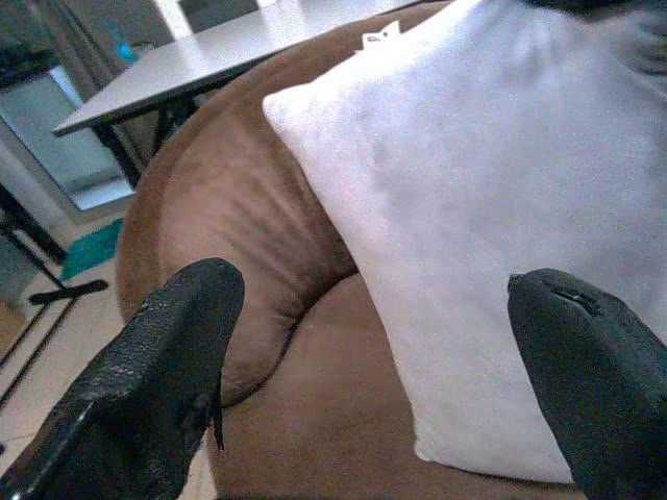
Q: Pick the nearer of the surface at <476, 372> and the surface at <615, 111>.
A: Should be the surface at <615, 111>.
Q: Pick the nearer of the surface at <194, 278> and the surface at <163, 271>.
A: Should be the surface at <194, 278>.
Q: Pick the nearer of the surface at <260, 207> and the surface at <487, 78>.
A: Should be the surface at <487, 78>.
Q: what depth is the surface at <275, 217> at
A: 68.4 cm, roughly.
Q: Find the distance between the surface at <275, 217> and the surface at <615, 111>.
A: Looks like 51.7 cm.
